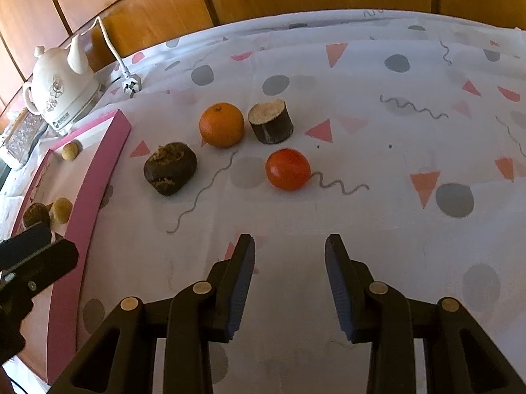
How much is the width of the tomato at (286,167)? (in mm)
28 millimeters.
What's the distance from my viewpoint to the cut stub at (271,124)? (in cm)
19.0 centimeters.
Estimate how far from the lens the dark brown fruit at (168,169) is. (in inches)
6.9 inches.
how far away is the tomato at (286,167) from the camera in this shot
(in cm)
16.0 centimeters.
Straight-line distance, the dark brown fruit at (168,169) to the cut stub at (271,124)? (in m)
0.088 meters.
